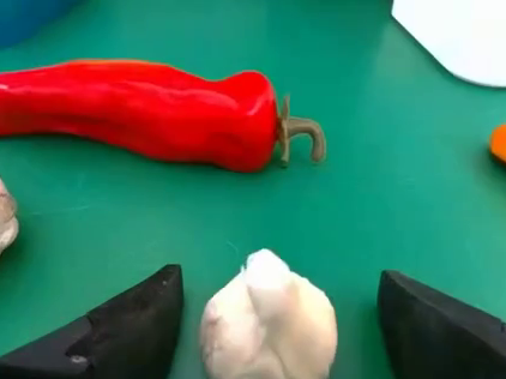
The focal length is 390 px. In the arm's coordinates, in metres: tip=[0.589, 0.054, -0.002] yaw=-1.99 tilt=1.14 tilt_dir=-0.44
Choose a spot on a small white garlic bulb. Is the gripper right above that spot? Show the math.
Small white garlic bulb: at (267, 332)
Going straight down, the gripper lands at: (280, 293)
Gap right in the picture ~ -0.006 m
Gap up in the picture ~ -0.025 m
Picture right, in the arm's axes = (cos(yaw), sin(yaw)) = (cos(-1.99), sin(-1.99)) = (-0.407, -0.913)
Picture up, in the arm's axes = (-sin(yaw), cos(yaw)) = (0.913, -0.407)
Move = gap right * picture right + gap up * picture up = -0.006 * (-0.407, -0.913) + (-0.025) * (0.913, -0.407) = (-0.020, 0.016) m
Target = tip + move = (0.589, 0.054) + (-0.020, 0.016) = (0.569, 0.070) m
Distance to move = sqrt((-0.020)**2 + 0.016**2) = 0.026 m
Lined up (within 0.02 m)? 0.026 >= 0.02, so no
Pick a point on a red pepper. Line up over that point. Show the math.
Red pepper: at (134, 110)
Going straight down, the gripper lands at: (280, 293)
Gap right in the picture ~ -0.048 m
Gap up in the picture ~ 0.056 m
Picture right, in the arm's axes = (cos(yaw), sin(yaw)) = (cos(-1.99), sin(-1.99)) = (-0.407, -0.913)
Picture up, in the arm's axes = (-sin(yaw), cos(yaw)) = (0.913, -0.407)
Move = gap right * picture right + gap up * picture up = -0.048 * (-0.407, -0.913) + 0.056 * (0.913, -0.407) = (0.071, 0.021) m
Target = tip + move = (0.589, 0.054) + (0.071, 0.021) = (0.660, 0.075) m
Distance to move = sqrt(0.071**2 + 0.021**2) = 0.074 m
Lined up before the move (within 0.02 m)? 0.074 >= 0.02, so no
